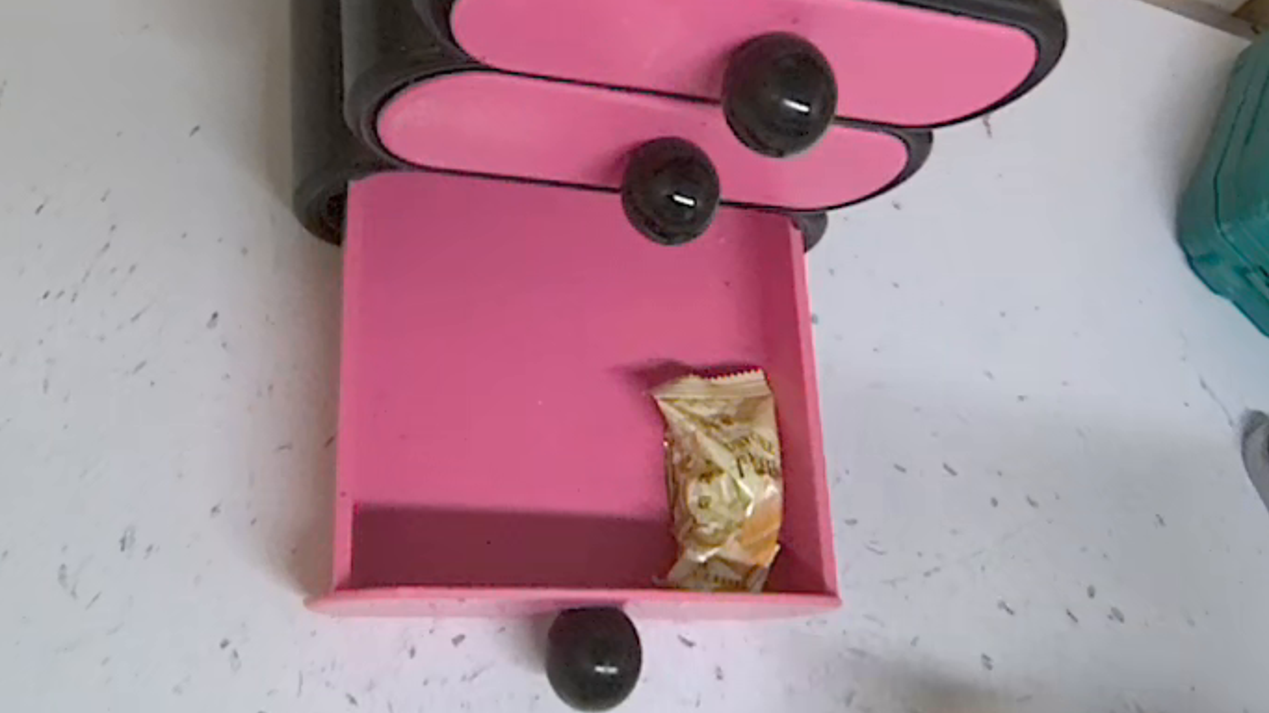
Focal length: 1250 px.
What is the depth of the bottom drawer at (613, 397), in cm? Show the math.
Physical size ≈ 16.7 cm
Opposite edges: (341, 389), (818, 403)
Apparent size = √((818 - 341)² + (403 - 389)²) = 477 px
Depth = focal length · physical size / apparent size = 1250 · 16.7 / 477 = 43.8 cm
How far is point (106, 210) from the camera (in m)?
0.40
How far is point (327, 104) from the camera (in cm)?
39.3
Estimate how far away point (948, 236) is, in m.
0.56
